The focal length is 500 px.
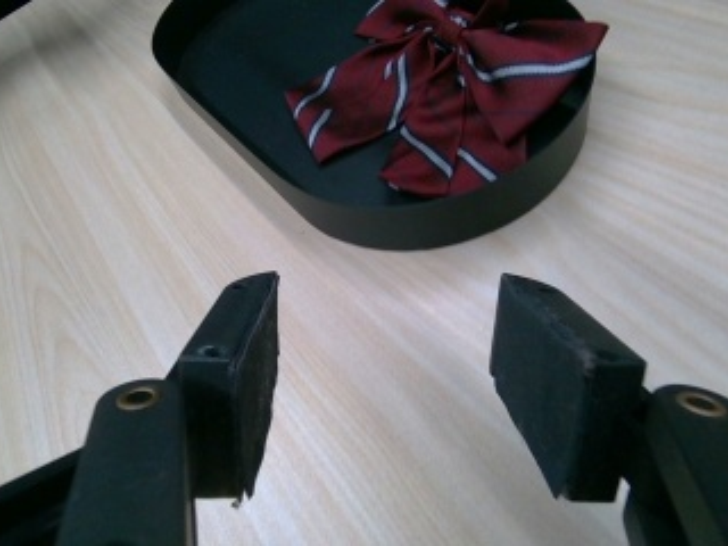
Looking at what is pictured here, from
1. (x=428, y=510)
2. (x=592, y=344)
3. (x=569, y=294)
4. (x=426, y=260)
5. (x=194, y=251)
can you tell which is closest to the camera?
(x=592, y=344)

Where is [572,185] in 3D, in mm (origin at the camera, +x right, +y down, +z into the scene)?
(86, -36, 209)

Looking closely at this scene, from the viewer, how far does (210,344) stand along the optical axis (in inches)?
2.90

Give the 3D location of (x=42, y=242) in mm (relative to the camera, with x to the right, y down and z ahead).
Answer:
(-189, -18, 279)

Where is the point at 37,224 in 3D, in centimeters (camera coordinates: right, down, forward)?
(-19.9, -3.0, 29.0)

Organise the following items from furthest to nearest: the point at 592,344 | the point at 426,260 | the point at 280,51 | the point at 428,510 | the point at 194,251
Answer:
1. the point at 280,51
2. the point at 194,251
3. the point at 426,260
4. the point at 428,510
5. the point at 592,344

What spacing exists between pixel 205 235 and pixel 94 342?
2.89 inches

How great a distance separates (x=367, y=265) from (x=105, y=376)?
0.418 feet

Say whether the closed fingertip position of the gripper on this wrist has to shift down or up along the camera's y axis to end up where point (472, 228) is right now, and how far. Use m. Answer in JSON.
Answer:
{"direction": "up", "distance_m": 0.024}

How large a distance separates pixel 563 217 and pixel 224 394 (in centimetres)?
17.0

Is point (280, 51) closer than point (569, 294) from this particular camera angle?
No

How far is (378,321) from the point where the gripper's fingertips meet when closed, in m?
0.085

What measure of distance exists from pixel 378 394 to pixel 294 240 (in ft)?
0.284

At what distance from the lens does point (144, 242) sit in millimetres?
257

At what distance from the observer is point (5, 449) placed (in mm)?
208

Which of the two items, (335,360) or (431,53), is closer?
(335,360)

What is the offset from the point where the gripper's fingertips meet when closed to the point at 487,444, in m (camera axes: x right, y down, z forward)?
(0.037, 0.049, 0.050)

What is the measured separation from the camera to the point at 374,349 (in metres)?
0.191

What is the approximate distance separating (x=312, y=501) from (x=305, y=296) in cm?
8.2

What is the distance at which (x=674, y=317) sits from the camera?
0.170m

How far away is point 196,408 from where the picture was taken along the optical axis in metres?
0.070

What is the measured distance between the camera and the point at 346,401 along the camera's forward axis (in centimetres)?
18.2

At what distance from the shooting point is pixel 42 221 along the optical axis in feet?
0.950

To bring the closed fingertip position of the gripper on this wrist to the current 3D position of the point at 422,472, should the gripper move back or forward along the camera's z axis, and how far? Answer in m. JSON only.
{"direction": "forward", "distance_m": 0.050}

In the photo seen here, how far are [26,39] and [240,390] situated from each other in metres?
0.539

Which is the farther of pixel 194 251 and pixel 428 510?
pixel 194 251

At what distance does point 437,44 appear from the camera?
24.3cm
